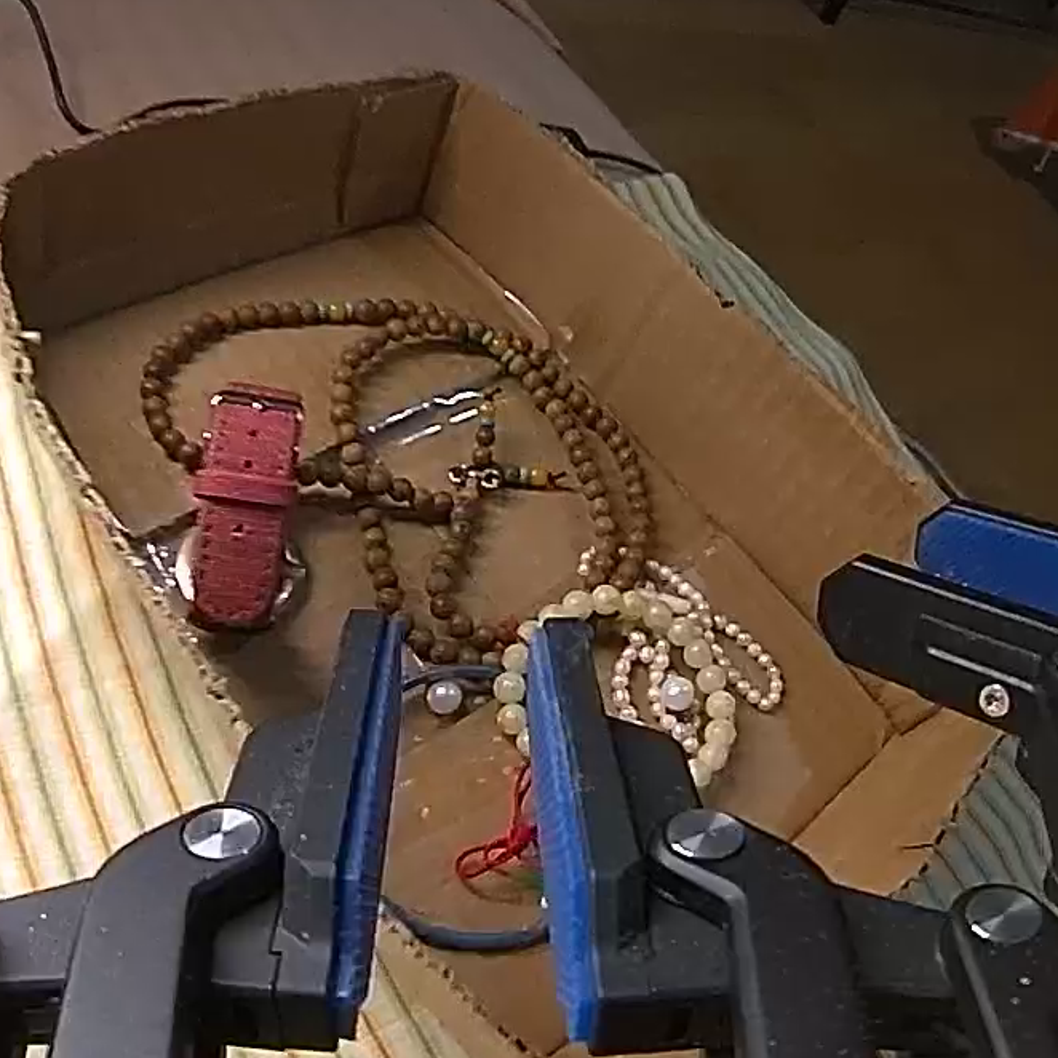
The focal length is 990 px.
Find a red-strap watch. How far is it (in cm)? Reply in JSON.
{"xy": [254, 429], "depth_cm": 20.7}
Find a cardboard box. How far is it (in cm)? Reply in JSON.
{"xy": [422, 190], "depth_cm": 34.7}
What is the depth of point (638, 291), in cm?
29.6
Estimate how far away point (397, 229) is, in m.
0.35
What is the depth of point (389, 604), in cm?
24.6
